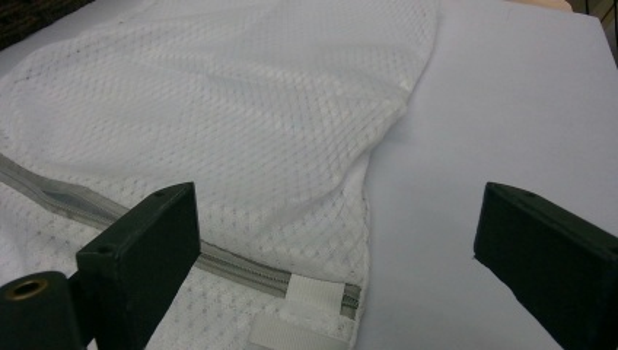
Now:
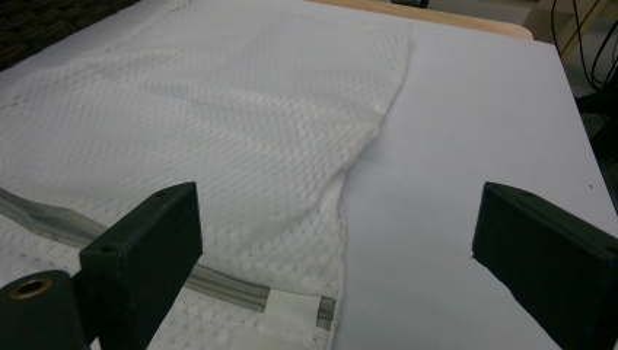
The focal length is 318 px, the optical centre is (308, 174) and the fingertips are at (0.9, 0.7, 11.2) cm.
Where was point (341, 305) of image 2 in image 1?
[366, 293]
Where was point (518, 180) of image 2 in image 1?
[550, 167]
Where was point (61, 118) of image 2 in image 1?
[74, 93]
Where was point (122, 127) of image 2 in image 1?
[136, 103]
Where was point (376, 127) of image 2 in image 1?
[403, 105]
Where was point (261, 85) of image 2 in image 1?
[280, 59]
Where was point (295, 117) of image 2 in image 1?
[316, 93]
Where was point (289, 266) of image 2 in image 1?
[311, 250]
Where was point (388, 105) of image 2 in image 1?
[415, 82]
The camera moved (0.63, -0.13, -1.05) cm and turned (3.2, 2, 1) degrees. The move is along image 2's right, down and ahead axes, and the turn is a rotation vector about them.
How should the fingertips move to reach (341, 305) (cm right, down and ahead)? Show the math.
Same point in image 1: (366, 293)
Lens distortion: small
With the camera's turn undone = (366, 293) rotated by (-3.2, -2, -1) degrees = (358, 312)
Parallax in x = 358 - 341 = 17 px
Pixels from centre = 358 - 308 = 50 px
Depth = (focal length · move right - pixels from centre · move ahead) / parallax = (318 · 0.63 - 50 · (-1.05)) / 17 = (200.34 - (-52.5)) / 17 = 252.84 / 17 = 14.9 cm
Right of the camera = (x - centre x) · depth / focal length = (341 - 308) · 14.9 / 318 = 1.5 cm
Down from the camera = (y - centre y) · depth / focal length = (305 - 174) · 14.9 / 318 = 6.1 cm
Offset = (right, down, depth) - fingertips = (1.5, 6.1, 14.9) - (0.9, 0.7, 11.2) = (0.6, 5.4, 3.7) cm
If I closed now, would that point be between the fingertips? no
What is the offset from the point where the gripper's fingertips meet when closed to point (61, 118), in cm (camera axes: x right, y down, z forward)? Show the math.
Same point in image 1: (74, 93)
Lens distortion: small
With the camera's turn undone = (74, 93) rotated by (-3.2, -2, -1) degrees = (58, 114)
Parallax in y = 114 - 118 = -4 px, too small to triangulate
Estimated depth ≈ 22.7 cm
Right of the camera ≈ -17.8 cm
Down from the camera ≈ -4.0 cm
Offset = (right, down, depth) - fingertips = (-17.8, -4.0, 22.7) - (0.9, 0.7, 11.2) = (-18.7, -4.7, 11.5) cm
If I closed now, would that point be between the fingertips? no
